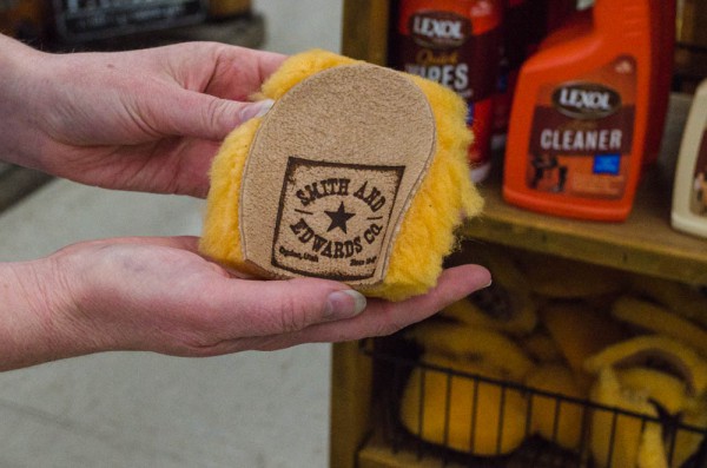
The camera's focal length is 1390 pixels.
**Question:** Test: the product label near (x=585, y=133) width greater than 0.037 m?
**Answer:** Yep

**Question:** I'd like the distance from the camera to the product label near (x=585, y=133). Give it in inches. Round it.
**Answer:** ~33 in

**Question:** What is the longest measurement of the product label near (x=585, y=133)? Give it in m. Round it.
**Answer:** ~0.09 m

